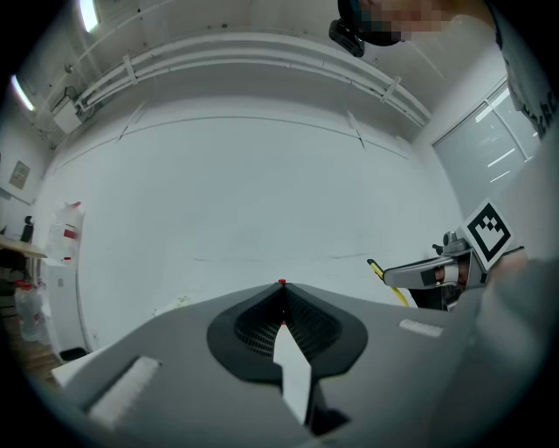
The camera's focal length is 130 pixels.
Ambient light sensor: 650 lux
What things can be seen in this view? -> Dark gripper fingers, a grey surface, a white wall, a black-and-white marker, ceiling lights
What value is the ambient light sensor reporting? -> 650 lux
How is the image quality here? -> The picture is rather soft, with strong fisheye distortion and dark corners.
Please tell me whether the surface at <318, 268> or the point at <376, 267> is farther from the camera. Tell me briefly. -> Looks like the surface at <318, 268>.
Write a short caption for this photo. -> A wide-angle view past a dark gripper shows a grey surface, a large white wall and a second gripper device with a square marker.
